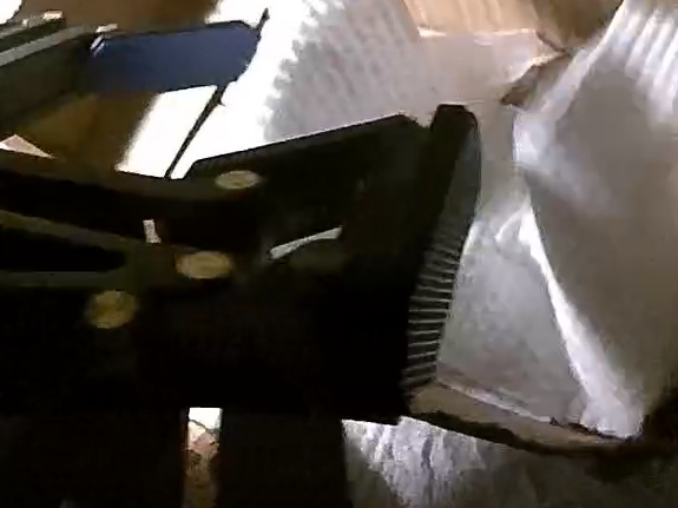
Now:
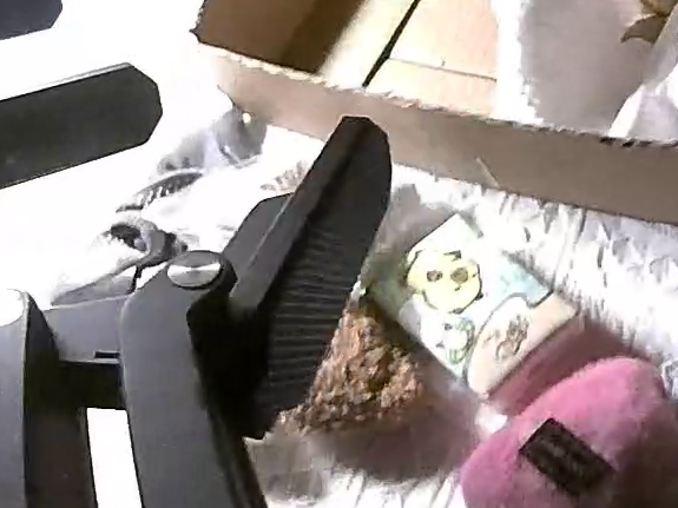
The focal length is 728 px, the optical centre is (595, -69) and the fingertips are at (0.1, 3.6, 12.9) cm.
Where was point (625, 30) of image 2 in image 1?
[506, 87]
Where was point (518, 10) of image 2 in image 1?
[264, 103]
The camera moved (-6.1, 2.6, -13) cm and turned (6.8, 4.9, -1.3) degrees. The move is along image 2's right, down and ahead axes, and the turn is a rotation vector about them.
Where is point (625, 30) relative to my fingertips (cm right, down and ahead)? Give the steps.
Match in image 1: (506, 87)
Lens distortion: small
Without the rotation = (506, 87) rotated by (-6.8, -4.9, 1.3) degrees = (433, 180)
Parallax in x = 433 - 625 = -192 px
Pixels from centre = 433 - 595 = -162 px
Depth = (focal length × move right - pixels from centre × move ahead) / parallax = (728 × (-6.1) - (-162) × (-13)) / (-192) = (-4440.8 - 2106) / (-192) = -6546.8 / (-192) = 34.1 cm
Right of the camera = (x - centre x) × depth / focal length = (625 - 595) × 34.1 / 728 = 1.4 cm
Down from the camera = (y - centre y) × depth / focal length = (30 - (-69)) × 34.1 / 728 = 4.6 cm
From the fingertips = (right, down, depth) - fingertips = (1.4, 4.6, 34.1) - (0.1, 3.6, 12.9) = (1.3, 1.0, 21.2) cm
Would the fingertips close on that exact spot? no
